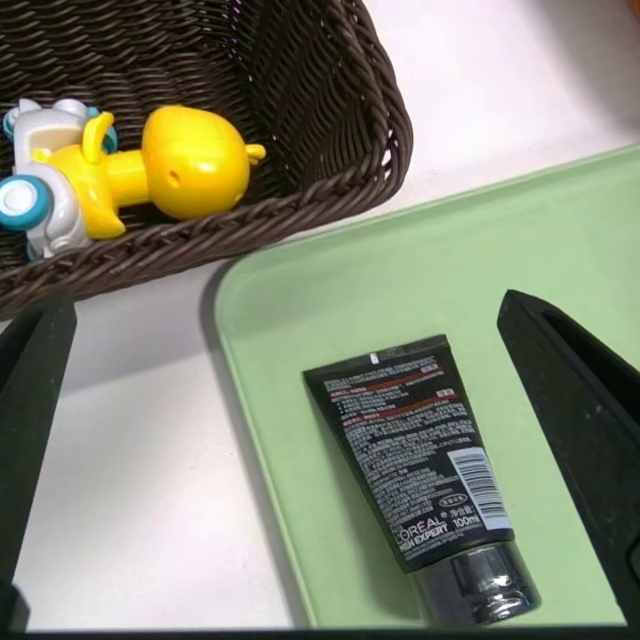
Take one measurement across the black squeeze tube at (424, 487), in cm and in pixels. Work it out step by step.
Actual span ≈ 5.4 cm
Endpoints: (374, 506), (489, 465)
Span in the image = √((489 − 374)² + (506 − 465)²) = 122 px
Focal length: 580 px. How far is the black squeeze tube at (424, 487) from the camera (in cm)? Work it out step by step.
Depth = focal length × actual span / span in the image = 580 × 5.4 / 122 = 25.7 cm
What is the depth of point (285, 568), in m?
0.269
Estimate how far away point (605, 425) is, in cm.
8.5
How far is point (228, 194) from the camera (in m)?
0.276
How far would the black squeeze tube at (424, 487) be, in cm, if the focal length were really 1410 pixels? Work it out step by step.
Depth = focal length × actual span / span in the image = 1410 × 5.4 / 122 = 62.4 cm
